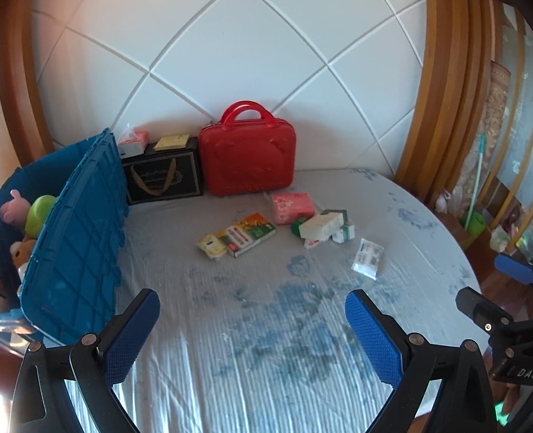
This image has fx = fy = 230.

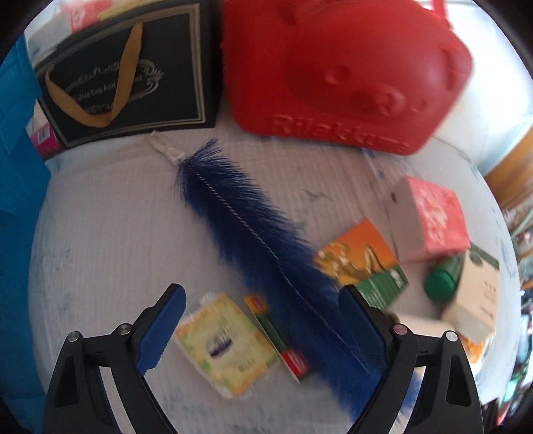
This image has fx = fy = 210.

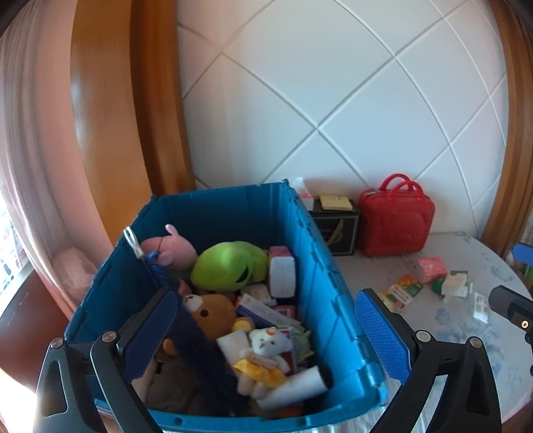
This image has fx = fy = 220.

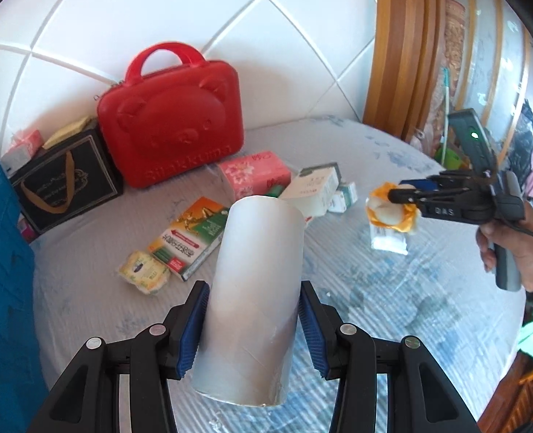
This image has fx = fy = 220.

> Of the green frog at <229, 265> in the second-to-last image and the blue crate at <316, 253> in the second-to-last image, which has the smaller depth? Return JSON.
{"result": "blue crate"}
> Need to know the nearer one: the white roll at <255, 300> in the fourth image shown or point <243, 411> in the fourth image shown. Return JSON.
{"result": "white roll at <255, 300> in the fourth image shown"}
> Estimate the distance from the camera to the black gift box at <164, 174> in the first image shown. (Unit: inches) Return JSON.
{"result_in": 26.3}
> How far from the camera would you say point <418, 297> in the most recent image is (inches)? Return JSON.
{"result_in": 11.2}
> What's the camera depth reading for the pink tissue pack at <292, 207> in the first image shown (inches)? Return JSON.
{"result_in": 25.6}
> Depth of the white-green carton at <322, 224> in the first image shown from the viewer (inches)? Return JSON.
{"result_in": 22.3}
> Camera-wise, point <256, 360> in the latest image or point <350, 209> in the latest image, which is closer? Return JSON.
{"result": "point <256, 360> in the latest image"}
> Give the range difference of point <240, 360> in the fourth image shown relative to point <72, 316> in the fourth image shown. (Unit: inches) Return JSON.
{"result_in": -6.5}
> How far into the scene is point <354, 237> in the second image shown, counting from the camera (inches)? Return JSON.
{"result_in": 7.1}
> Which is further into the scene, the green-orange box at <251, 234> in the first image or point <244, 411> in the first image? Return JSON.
{"result": "green-orange box at <251, 234> in the first image"}
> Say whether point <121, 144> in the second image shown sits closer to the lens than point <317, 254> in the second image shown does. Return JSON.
{"result": false}
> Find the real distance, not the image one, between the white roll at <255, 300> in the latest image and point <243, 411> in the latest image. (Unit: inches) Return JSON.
{"result_in": 8.5}
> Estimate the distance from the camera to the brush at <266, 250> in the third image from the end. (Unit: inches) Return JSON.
{"result_in": 6.1}
